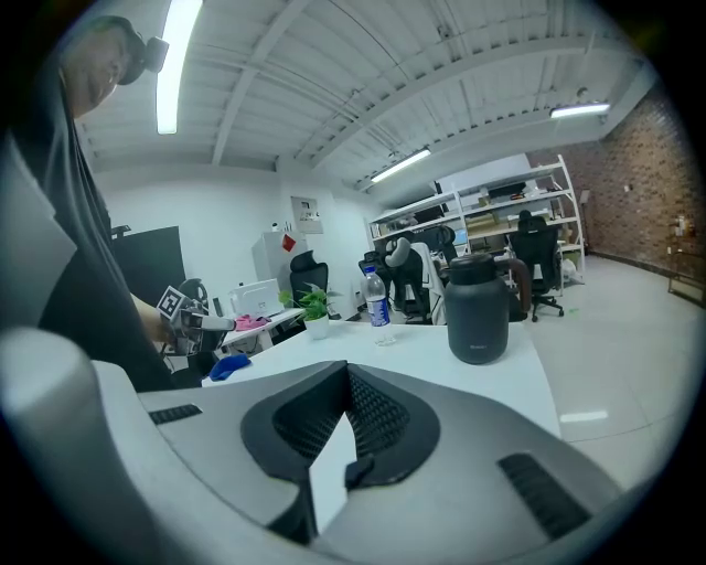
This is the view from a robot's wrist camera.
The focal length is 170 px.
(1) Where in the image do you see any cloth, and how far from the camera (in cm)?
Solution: x=228, y=365, 46 cm
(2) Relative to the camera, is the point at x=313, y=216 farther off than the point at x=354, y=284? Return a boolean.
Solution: false
